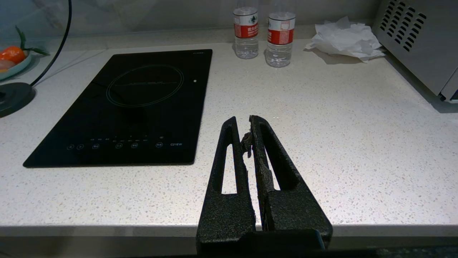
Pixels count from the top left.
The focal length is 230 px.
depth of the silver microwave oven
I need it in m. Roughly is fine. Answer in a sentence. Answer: Seen from the camera, the silver microwave oven lies at a depth of 0.48 meters.
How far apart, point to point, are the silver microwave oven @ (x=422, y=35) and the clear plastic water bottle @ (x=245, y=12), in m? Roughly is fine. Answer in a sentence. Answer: Measured in 3D, the distance from the silver microwave oven @ (x=422, y=35) to the clear plastic water bottle @ (x=245, y=12) is 0.39 meters.
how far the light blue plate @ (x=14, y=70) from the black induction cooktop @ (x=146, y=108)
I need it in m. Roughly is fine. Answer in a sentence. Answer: As the crow flies, the light blue plate @ (x=14, y=70) to the black induction cooktop @ (x=146, y=108) is 0.47 meters.
